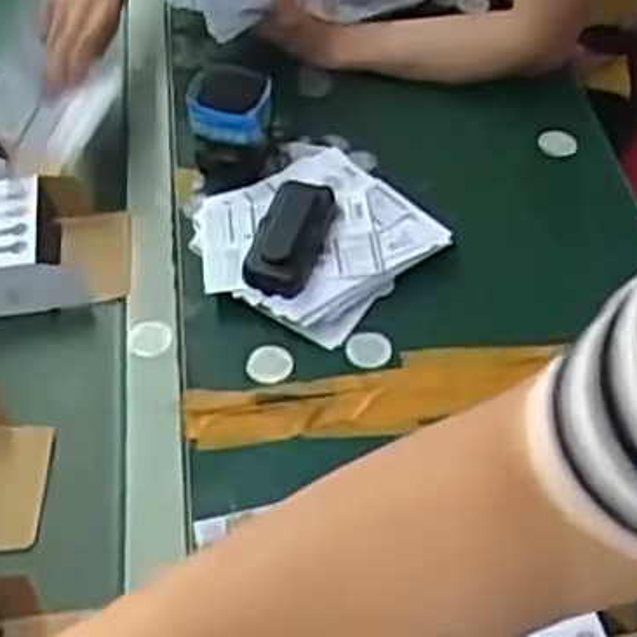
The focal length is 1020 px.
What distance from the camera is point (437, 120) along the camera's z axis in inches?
41.54

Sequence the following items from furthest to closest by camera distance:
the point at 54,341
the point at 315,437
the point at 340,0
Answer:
1. the point at 340,0
2. the point at 54,341
3. the point at 315,437

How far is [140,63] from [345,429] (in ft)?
1.42

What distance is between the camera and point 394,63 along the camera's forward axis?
99.5cm

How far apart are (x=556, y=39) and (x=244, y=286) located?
429 millimetres

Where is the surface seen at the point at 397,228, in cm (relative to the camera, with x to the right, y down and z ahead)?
(6.5, -7.4, 84.3)

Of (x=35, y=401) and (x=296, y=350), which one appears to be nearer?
(x=296, y=350)

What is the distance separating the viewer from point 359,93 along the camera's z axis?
1.01 metres

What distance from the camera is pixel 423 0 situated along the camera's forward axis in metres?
1.09

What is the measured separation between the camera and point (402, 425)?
760mm

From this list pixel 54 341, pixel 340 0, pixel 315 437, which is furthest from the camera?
pixel 340 0

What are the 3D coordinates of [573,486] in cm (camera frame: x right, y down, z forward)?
(8.4, 5.5, 34.4)

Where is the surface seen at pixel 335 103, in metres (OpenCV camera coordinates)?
(0.016, -0.211, 0.991)

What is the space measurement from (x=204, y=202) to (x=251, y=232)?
54 millimetres

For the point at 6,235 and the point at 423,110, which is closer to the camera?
the point at 6,235

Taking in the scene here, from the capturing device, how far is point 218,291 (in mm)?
828

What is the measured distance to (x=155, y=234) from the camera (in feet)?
2.83

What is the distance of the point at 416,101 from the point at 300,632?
76.2cm

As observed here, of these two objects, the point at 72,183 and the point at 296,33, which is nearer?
the point at 72,183

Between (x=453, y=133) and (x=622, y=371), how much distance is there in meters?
0.75

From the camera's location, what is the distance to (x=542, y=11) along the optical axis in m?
0.96

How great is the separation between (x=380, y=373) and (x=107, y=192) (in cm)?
29.3

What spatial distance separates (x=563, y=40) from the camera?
101.4 cm
